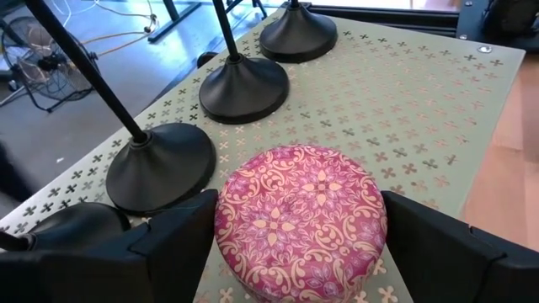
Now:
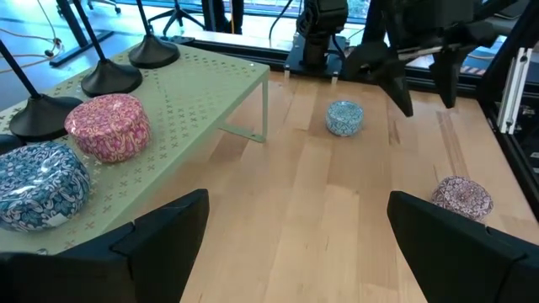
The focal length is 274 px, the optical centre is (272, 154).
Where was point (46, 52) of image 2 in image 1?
[145, 29]
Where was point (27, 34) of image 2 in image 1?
[129, 12]
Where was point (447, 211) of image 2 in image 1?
on the gripper
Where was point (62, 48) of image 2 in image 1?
[158, 23]
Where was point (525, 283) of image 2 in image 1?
on the gripper
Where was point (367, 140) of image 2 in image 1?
out of view
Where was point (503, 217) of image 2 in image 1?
out of view
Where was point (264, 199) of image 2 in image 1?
hidden
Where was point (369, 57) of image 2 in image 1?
out of view
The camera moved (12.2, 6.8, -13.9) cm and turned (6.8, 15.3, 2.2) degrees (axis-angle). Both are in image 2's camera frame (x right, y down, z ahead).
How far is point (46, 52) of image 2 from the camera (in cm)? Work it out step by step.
In image 1: (145, 29)
Lens distortion: small
With the camera's turn undone = (145, 29) rotated by (-6.8, -15.3, -2.2) degrees = (45, 55)
Shift in y = 55 - 52 = 3 px, too small to triangulate
Estimated depth ≈ 247.2 cm
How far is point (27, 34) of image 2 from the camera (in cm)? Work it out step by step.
In image 1: (129, 12)
Lens distortion: small
With the camera's turn undone = (129, 12) rotated by (-6.8, -15.3, -2.2) degrees = (25, 35)
Shift in x = 25 - 27 = -2 px, too small to triangulate
Estimated depth ≈ 271.4 cm
